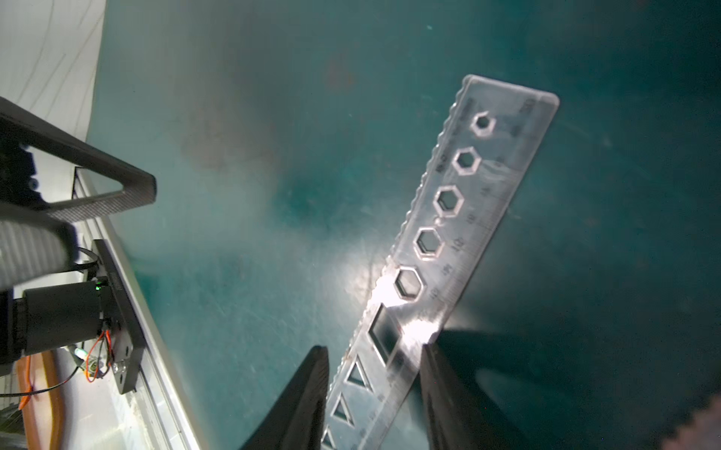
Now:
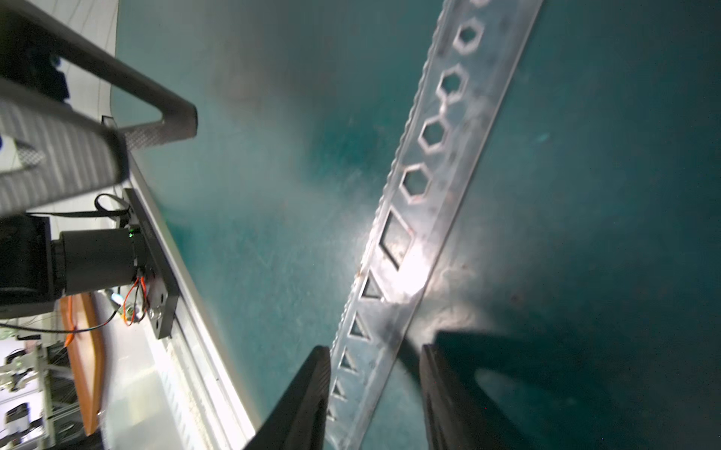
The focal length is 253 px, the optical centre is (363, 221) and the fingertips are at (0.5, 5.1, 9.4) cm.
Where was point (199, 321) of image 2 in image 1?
[164, 372]
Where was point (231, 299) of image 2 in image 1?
[193, 349]
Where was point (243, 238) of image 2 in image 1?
[204, 290]
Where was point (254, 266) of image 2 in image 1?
[214, 316]
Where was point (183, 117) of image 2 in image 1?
[143, 186]
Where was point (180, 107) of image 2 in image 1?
[139, 178]
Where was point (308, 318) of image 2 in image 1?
[259, 364]
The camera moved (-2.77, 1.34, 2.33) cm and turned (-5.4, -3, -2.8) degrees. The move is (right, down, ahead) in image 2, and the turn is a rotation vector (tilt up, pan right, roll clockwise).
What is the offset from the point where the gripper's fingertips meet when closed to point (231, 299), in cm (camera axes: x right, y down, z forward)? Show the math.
Same point in image 1: (193, 349)
Lens distortion: small
Without the rotation = (193, 349) rotated by (5.4, 3, 2.8) degrees = (213, 309)
Disparity in x = 213 − 231 = -18 px
Pixels from centre = 213 − 363 = -150 px
Depth = (focal length × move right − pixels from centre × move ahead) ÷ disparity = (253 × (-2.77) − (-150) × 2.33) ÷ (-18) = (-700.81 − (-349.5)) ÷ (-18) = -351.31 ÷ (-18) = 19.5 cm
Right of the camera ≈ -10.2 cm
Down from the camera ≈ 5.6 cm
Offset = (right, down, depth) − fingertips = (-10.2, 5.6, 19.5) − (0.5, 5.1, 9.4) = (-10.7, 0.5, 10.1) cm
Is that point where the fingertips would close? no
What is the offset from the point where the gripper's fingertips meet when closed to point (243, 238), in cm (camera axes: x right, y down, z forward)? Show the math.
Same point in image 1: (204, 290)
Lens distortion: small
Without the rotation = (204, 290) rotated by (5.4, 3, 2.8) degrees = (222, 256)
Disparity in x = 222 − 243 = -21 px
Pixels from centre = 222 − 363 = -141 px
Depth = (focal length × move right − pixels from centre × move ahead) ÷ disparity = (253 × (-2.77) − (-141) × 2.33) ÷ (-21) = (-700.81 − (-328.53)) ÷ (-21) = -372.28 ÷ (-21) = 17.7 cm
Right of the camera = (x − centre x) × depth ÷ focal length = (243 − 363) × 17.7 ÷ 253 = -8.4 cm
Down from the camera = (y − centre y) × depth ÷ focal length = (238 − 221) × 17.7 ÷ 253 = 1.2 cm
Offset = (right, down, depth) − fingertips = (-8.4, 1.2, 17.7) − (0.5, 5.1, 9.4) = (-8.9, -3.9, 8.3) cm
Is that point where the fingertips would close? no
